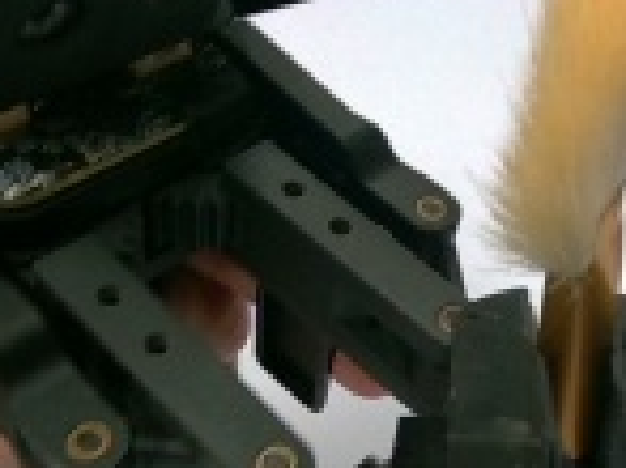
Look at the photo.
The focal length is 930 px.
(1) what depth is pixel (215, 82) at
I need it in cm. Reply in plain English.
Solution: The camera is separated from pixel (215, 82) by 16.3 cm.
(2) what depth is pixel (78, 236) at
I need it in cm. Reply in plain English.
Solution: The camera is separated from pixel (78, 236) by 14.7 cm.
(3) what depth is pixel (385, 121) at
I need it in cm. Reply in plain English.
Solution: The camera is separated from pixel (385, 121) by 39.2 cm.
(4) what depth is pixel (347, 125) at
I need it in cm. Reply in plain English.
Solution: The camera is separated from pixel (347, 125) by 16.1 cm.
